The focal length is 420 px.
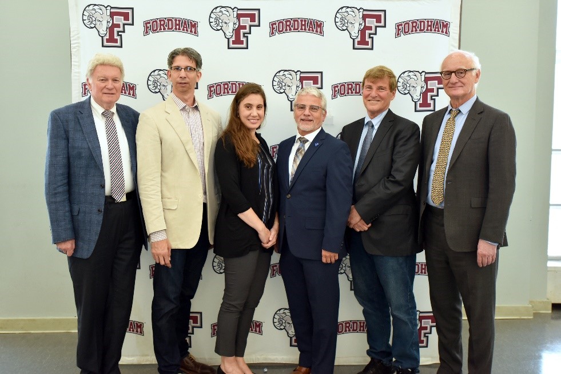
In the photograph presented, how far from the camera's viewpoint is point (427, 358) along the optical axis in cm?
288

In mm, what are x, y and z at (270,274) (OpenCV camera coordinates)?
(-71, 607, 2908)

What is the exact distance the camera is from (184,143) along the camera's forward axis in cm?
231

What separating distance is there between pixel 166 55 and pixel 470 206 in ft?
6.74

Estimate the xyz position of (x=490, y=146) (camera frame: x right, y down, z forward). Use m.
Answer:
(1.03, -0.20, 2.05)

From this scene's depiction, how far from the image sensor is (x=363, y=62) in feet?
9.14

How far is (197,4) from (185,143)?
1034mm

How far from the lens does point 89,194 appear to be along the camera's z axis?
211 cm

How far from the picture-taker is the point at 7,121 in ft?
10.3

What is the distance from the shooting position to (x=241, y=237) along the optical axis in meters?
2.28

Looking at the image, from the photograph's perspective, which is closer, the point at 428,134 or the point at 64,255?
the point at 428,134

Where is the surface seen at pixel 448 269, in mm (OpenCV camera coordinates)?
(906, 447, 2273)

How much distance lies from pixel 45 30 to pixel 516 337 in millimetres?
4197

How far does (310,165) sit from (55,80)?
2.15 metres

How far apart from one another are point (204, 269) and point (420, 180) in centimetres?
152

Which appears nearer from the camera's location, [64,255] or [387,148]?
[387,148]

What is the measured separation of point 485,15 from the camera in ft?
10.9

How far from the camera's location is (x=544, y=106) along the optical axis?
348cm

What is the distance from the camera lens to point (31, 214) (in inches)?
126

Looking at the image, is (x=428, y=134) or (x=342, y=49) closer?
(x=428, y=134)

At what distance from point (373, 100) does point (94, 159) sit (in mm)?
1542
